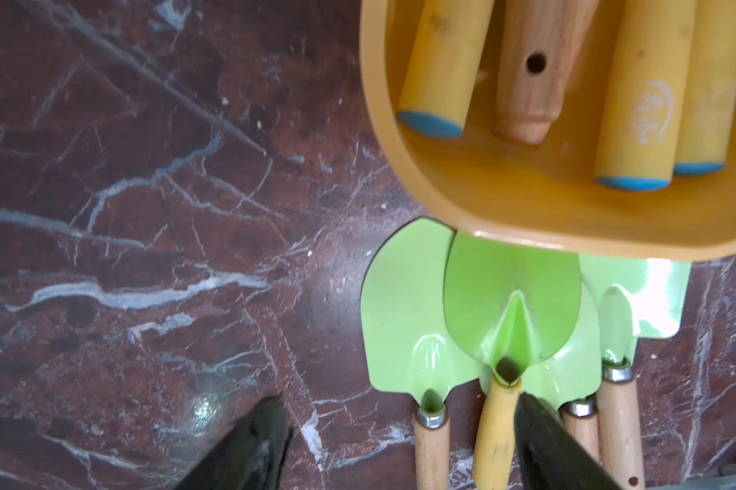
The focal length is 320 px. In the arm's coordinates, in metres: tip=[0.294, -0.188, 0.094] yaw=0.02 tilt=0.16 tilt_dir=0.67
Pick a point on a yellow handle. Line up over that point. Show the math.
Yellow handle: at (494, 440)
Spot straight below the gripper: (377, 274)
Offset right in the picture: about 0.068 m
Offset up in the picture: about -0.103 m
Picture right, in the arm's axes = (cos(yaw), sin(yaw)) = (cos(0.02), sin(0.02)) = (1.000, 0.020)
Picture up, in the arm's axes = (-sin(yaw), cos(yaw)) = (-0.020, 1.000)
Move = offset right * picture right + offset up * picture up = 0.068 * (1.000, 0.020) + (-0.103) * (-0.020, 1.000) = (0.070, -0.102) m
Target = tip + move = (0.294, -0.188) + (0.070, -0.102) = (0.364, -0.290) m
Length of the move = sqrt(0.070^2 + (-0.102)^2) = 0.124 m
Lined up before moving (within 0.02 m)? 0.124 >= 0.02, so no
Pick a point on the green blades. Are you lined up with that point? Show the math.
Green blades: at (406, 303)
Spot straight below the gripper: (377, 274)
Offset right in the picture: about 0.015 m
Offset up in the picture: about -0.015 m
Picture right, in the arm's axes = (cos(yaw), sin(yaw)) = (cos(0.02), sin(0.02)) = (1.000, 0.020)
Picture up, in the arm's axes = (-sin(yaw), cos(yaw)) = (-0.020, 1.000)
Move = offset right * picture right + offset up * picture up = 0.015 * (1.000, 0.020) + (-0.015) * (-0.020, 1.000) = (0.015, -0.015) m
Target = tip + move = (0.294, -0.188) + (0.015, -0.015) = (0.309, -0.203) m
Length of the move = sqrt(0.015^2 + (-0.015)^2) = 0.021 m
Lined up (within 0.02 m)? 0.021 >= 0.02, so no
